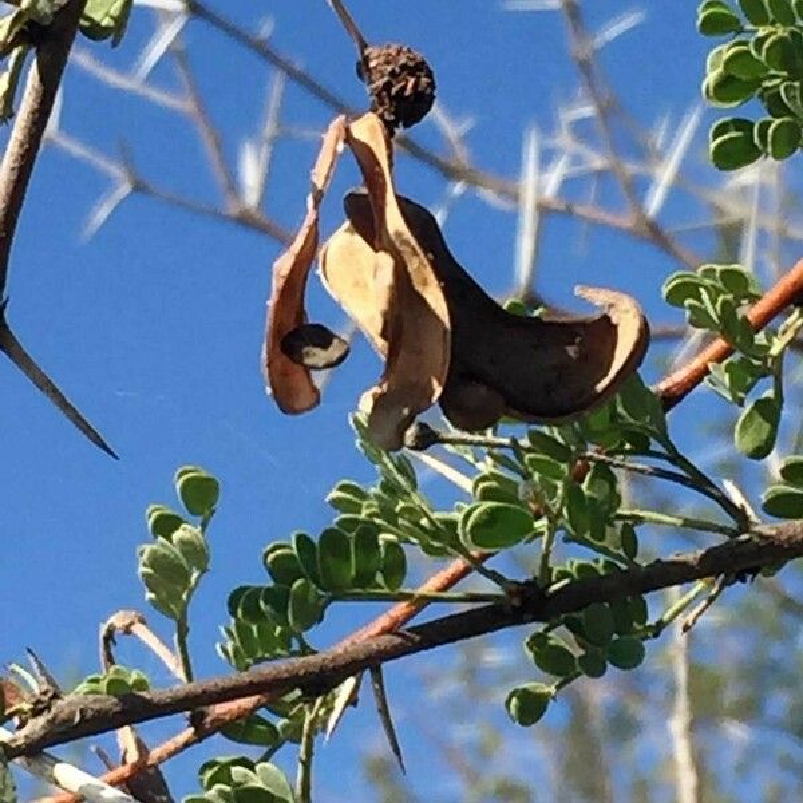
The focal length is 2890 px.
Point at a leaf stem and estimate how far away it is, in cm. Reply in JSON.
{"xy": [415, 596], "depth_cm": 30.0}
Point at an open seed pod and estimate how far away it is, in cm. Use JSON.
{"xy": [396, 297], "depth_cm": 26.3}
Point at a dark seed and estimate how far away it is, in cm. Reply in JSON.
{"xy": [315, 347], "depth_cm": 27.3}
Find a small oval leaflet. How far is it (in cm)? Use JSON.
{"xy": [494, 525], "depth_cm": 29.4}
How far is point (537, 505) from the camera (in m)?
0.30
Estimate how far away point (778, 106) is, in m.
0.31
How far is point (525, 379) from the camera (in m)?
0.27
